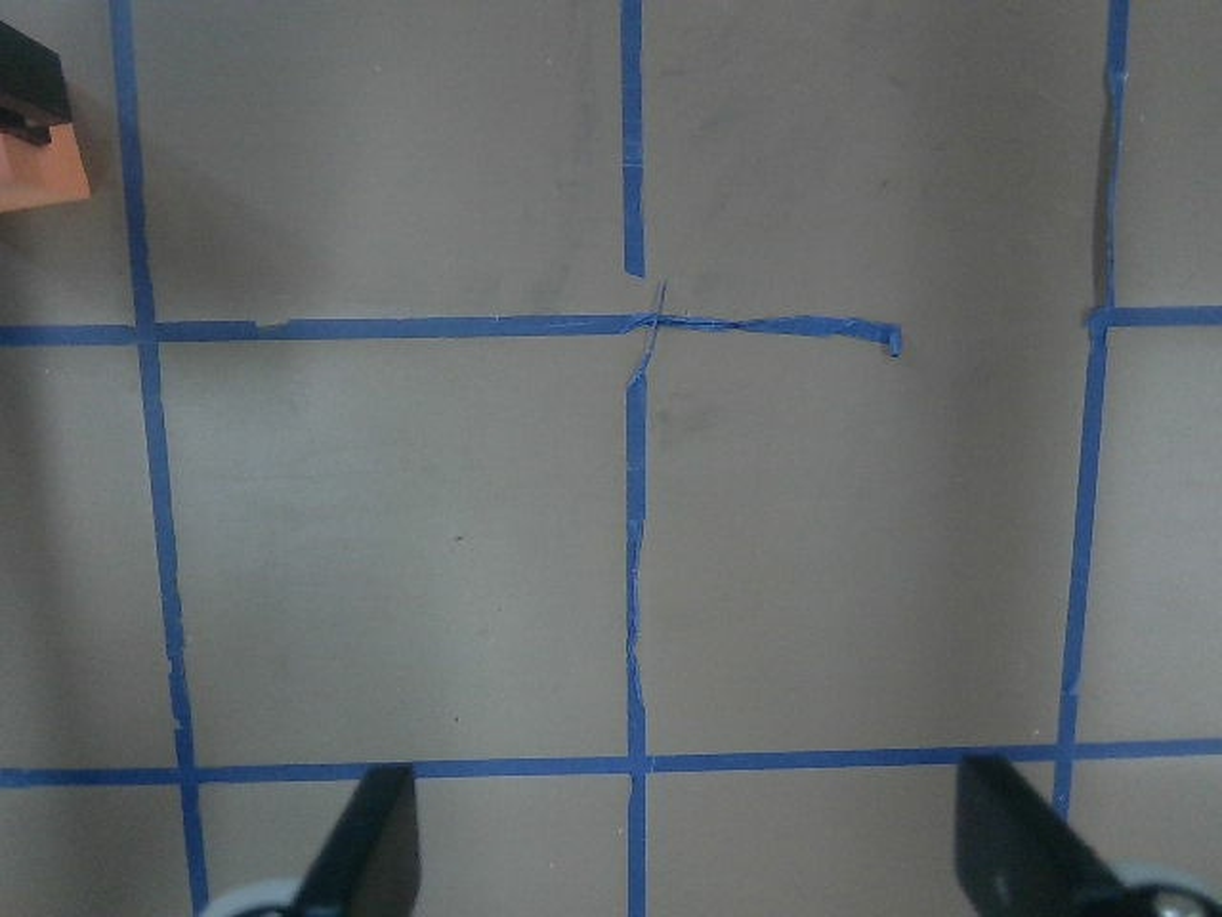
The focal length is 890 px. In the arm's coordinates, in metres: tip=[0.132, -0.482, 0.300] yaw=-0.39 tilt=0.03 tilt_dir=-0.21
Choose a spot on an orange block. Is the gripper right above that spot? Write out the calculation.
Orange block: at (41, 176)
Going straight down, the gripper lands at: (625, 514)
Offset right in the picture ≈ -0.264 m
Offset up in the picture ≈ 0.171 m
Picture right, in the arm's axes = (cos(yaw), sin(yaw)) = (cos(-0.39), sin(-0.39)) = (0.925, -0.380)
Picture up, in the arm's axes = (-sin(yaw), cos(yaw)) = (0.380, 0.925)
Move = offset right · picture right + offset up · picture up = -0.264 · (0.925, -0.380) + 0.171 · (0.380, 0.925) = (-0.179, 0.258) m
New position = tip + move = (0.132, -0.482) + (-0.179, 0.258) = (-0.047, -0.224) m
Length of the move = √((-0.179)² + 0.258²) = 0.314 m
Lined up (within 0.02 m)? 0.314 ≥ 0.02, so no
